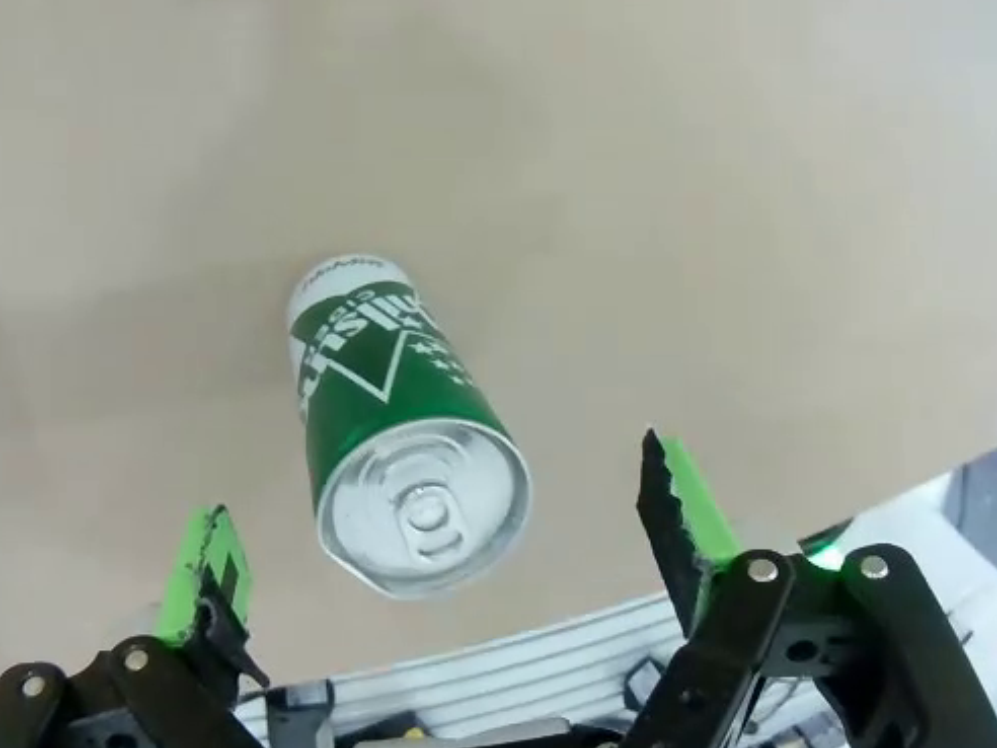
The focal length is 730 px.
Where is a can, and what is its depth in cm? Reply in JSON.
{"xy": [400, 426], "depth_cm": 15.8}
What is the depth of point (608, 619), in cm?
58.4
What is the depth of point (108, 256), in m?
0.26
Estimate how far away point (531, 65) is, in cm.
26.6
